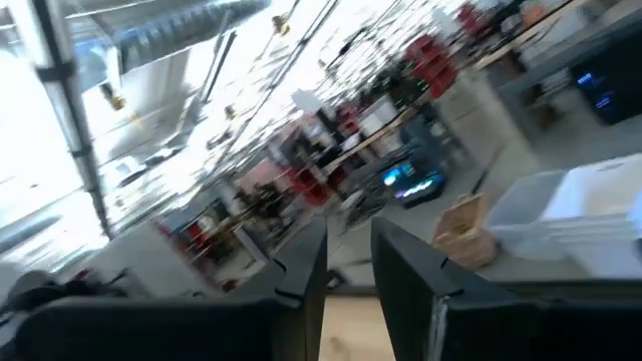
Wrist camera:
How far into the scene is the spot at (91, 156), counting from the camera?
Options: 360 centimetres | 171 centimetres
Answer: 360 centimetres
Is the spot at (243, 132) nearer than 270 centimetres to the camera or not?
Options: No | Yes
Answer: No
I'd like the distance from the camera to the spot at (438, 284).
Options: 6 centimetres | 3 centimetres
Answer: 6 centimetres
